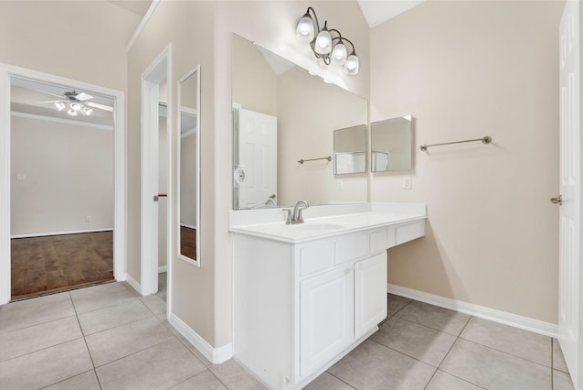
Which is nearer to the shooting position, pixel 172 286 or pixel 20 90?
pixel 172 286

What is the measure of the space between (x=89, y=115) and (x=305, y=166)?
19.8 feet

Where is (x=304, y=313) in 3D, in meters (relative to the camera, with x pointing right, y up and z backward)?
(0.06, -0.55, -1.24)

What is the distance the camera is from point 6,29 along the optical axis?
2298 mm

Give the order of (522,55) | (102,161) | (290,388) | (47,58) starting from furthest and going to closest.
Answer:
(102,161) > (47,58) > (522,55) > (290,388)

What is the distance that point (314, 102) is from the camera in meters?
2.19

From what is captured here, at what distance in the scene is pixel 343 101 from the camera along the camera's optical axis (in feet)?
7.98

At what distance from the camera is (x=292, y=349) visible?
121 centimetres

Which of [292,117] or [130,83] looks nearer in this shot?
[292,117]

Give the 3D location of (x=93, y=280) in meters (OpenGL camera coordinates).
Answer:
(-2.15, -0.93, -2.91)

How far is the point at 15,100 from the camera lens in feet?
15.6

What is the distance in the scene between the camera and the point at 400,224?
2.02 metres

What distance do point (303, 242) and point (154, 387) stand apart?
1.05 meters

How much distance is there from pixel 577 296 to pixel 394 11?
2566mm

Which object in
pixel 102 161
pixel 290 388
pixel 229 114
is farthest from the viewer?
pixel 102 161

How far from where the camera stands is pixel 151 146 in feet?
8.45

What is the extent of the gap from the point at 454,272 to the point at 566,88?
1440mm

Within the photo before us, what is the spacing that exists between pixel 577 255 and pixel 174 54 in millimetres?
2724

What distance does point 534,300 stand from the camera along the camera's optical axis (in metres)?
1.87

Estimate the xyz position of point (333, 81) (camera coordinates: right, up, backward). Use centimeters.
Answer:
(36, 98, -234)

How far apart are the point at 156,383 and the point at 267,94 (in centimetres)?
179

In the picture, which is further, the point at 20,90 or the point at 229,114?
the point at 20,90

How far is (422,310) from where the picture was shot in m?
2.21
